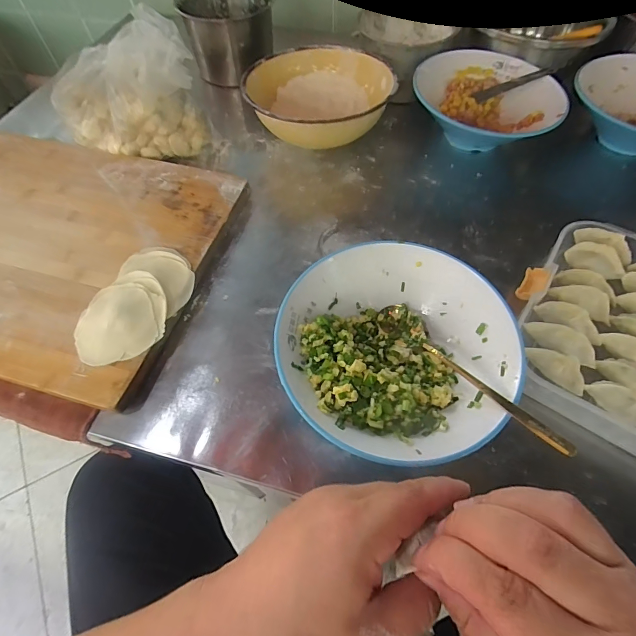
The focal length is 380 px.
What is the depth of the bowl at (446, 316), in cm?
33.2
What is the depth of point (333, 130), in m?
0.495
